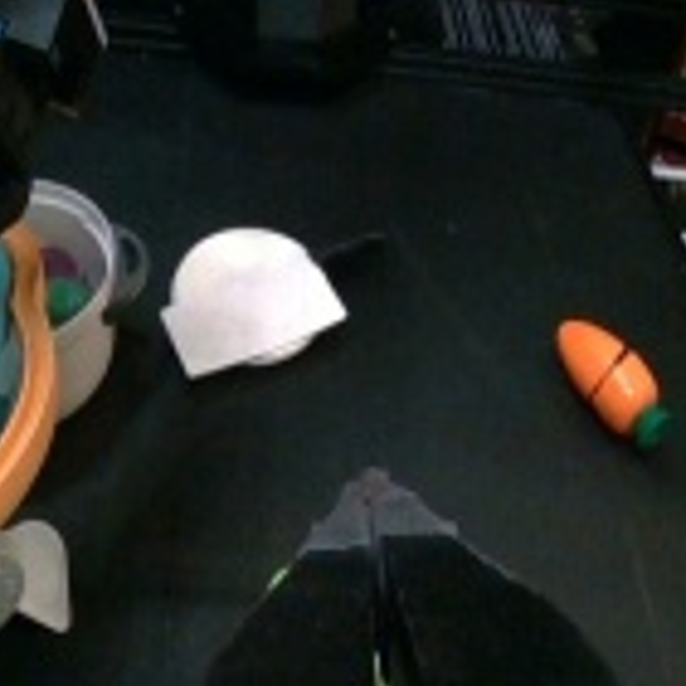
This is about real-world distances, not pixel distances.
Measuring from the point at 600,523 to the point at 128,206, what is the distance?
0.33m

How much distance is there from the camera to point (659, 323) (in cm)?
50.6

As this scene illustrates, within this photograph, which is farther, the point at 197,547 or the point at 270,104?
the point at 270,104

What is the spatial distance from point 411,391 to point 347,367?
0.04m

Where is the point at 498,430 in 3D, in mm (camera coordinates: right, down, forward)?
(89, 38, 432)

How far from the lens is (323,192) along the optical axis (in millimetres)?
547

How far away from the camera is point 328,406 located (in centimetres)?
42.8

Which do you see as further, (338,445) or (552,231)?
(552,231)

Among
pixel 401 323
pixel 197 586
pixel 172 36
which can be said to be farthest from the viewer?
pixel 172 36

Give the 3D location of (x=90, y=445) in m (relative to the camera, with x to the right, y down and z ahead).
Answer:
(-0.131, 0.040, 0.395)

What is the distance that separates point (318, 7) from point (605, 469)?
35.8cm

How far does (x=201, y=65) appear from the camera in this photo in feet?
2.05

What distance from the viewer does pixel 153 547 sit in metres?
0.36

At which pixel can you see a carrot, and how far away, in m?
[610,377], 0.432 m

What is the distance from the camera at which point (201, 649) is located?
0.34m

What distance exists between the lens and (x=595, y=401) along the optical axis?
438 millimetres

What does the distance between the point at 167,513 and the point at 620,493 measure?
0.796 feet

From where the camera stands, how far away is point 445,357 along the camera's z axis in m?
0.46
